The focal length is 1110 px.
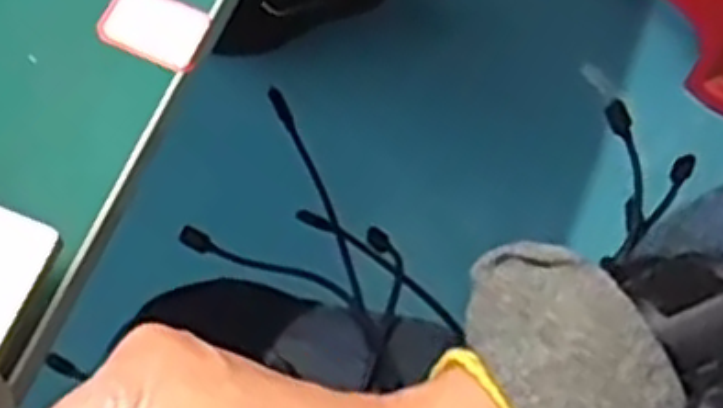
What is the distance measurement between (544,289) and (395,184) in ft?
3.269

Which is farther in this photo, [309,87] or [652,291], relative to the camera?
[309,87]

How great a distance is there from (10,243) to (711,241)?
199 millimetres

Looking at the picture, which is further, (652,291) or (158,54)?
(158,54)

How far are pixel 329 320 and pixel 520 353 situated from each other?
0.783ft

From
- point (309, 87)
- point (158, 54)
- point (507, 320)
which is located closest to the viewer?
point (507, 320)

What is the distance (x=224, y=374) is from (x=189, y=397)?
0.012 meters

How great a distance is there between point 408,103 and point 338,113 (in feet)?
0.269

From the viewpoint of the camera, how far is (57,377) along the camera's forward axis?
21.76 inches

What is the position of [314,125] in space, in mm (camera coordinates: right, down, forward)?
(-53, -88, 1257)

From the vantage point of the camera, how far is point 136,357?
284 mm

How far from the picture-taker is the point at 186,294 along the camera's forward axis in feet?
1.905

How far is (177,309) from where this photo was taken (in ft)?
1.894

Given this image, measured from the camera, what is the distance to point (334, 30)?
1254 millimetres

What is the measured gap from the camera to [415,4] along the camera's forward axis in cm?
126.6

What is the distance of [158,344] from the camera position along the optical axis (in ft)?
0.940

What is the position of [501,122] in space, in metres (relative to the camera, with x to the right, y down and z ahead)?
(0.160, -0.096, 1.319)

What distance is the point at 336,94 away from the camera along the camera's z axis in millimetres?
1268

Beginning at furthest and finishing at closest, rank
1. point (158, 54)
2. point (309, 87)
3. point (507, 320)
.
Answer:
point (309, 87) > point (158, 54) > point (507, 320)

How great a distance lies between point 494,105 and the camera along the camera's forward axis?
1.312 m

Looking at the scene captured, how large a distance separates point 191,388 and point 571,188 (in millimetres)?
1098

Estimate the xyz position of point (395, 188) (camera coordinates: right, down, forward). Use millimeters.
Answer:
(37, -19, 1301)
